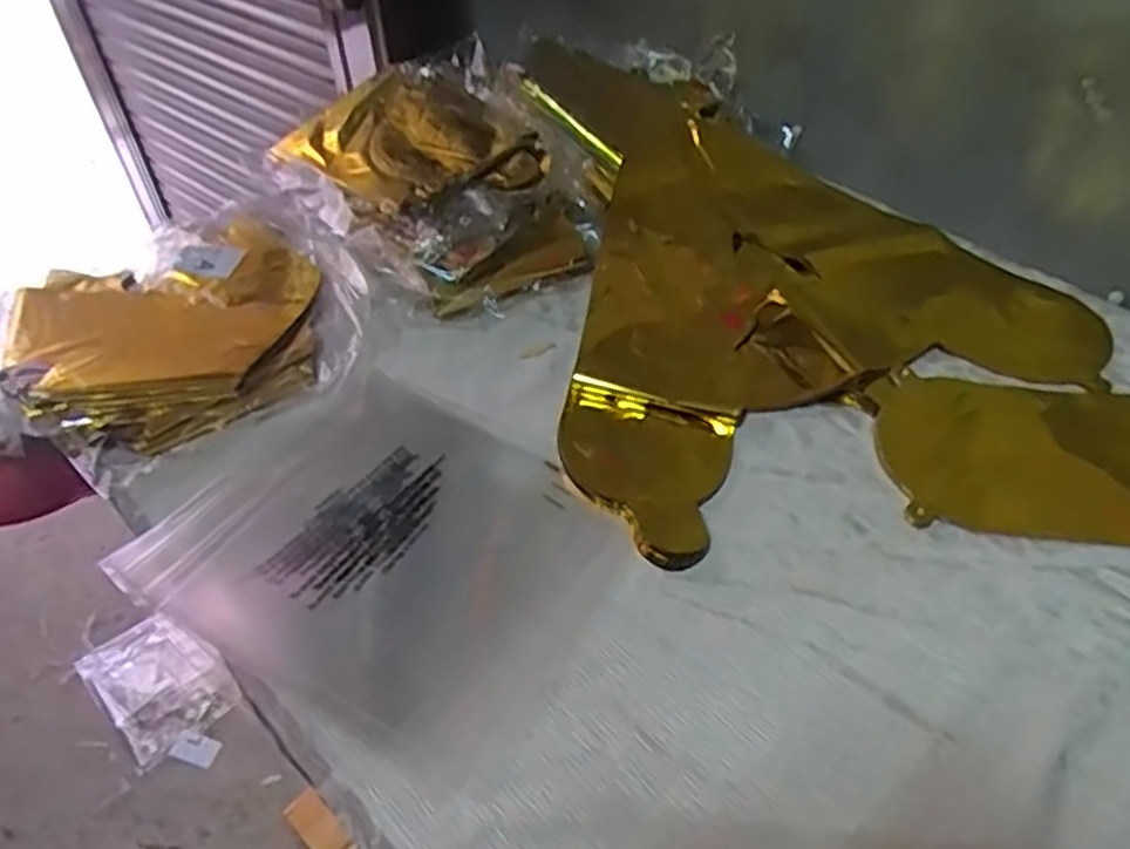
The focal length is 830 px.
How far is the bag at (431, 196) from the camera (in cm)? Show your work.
Opposite edges: (364, 80), (538, 287)
Actual span ≈ 21.0 cm
Span in pixels = √((538 - 364)² + (287 - 80)²) = 270 px
Distance from the camera = focal length × actual span / span in pixels = 830 × 21.0 / 270 = 64.6 cm
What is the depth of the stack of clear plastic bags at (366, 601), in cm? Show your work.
Opposite edges: (199, 493), (526, 706)
Actual span ≈ 21.4 cm
Span in pixels = √((526 - 199)² + (706 - 493)²) = 390 px
Distance from the camera = focal length × actual span / span in pixels = 830 × 21.4 / 390 = 45.5 cm
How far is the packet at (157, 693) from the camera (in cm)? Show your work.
Opposite edges: (131, 627), (201, 733)
Actual span ≈ 19.0 cm
Span in pixels = √((201 - 131)² + (733 - 627)²) = 127 px
Distance from the camera = focal length × actual span / span in pixels = 830 × 19.0 / 127 = 124.2 cm
